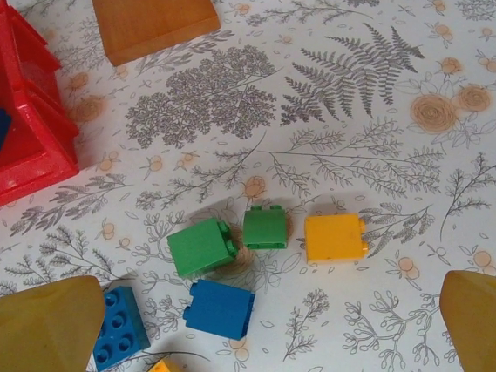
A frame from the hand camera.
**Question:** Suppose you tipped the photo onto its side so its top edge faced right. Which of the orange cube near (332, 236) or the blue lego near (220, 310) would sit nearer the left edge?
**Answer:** the blue lego

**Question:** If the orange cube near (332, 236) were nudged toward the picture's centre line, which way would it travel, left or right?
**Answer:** left

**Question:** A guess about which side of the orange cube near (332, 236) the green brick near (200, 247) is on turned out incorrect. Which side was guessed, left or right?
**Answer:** right

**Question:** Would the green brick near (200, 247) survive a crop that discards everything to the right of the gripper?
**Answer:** yes

